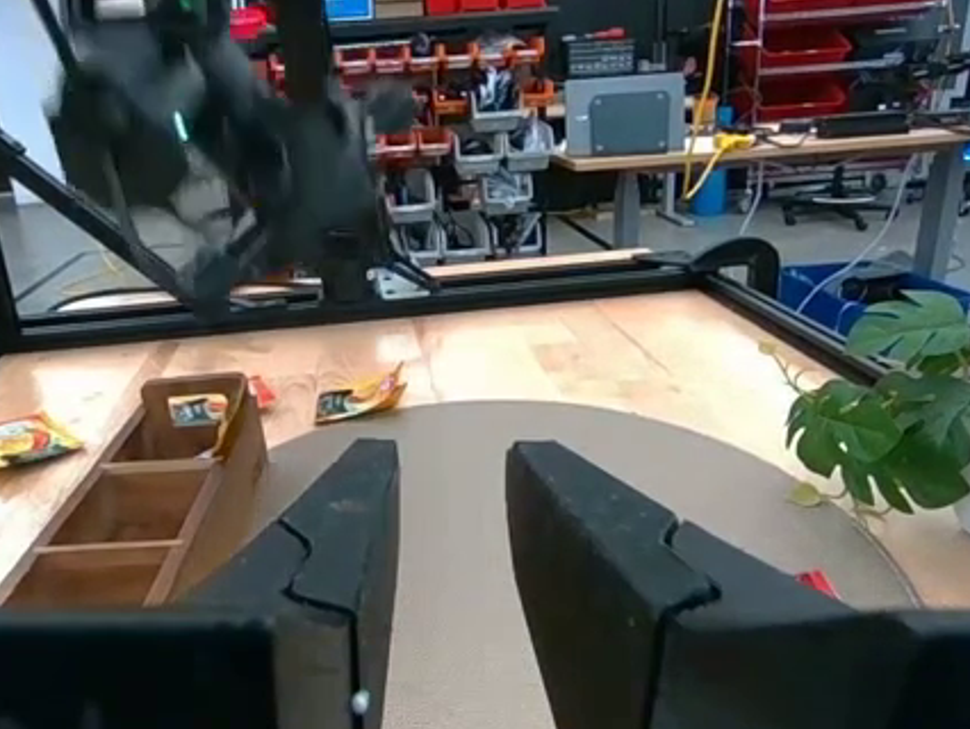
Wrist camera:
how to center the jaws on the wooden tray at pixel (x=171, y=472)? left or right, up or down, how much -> left 12.7 cm / down 16.1 cm
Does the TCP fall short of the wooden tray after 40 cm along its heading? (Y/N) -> N
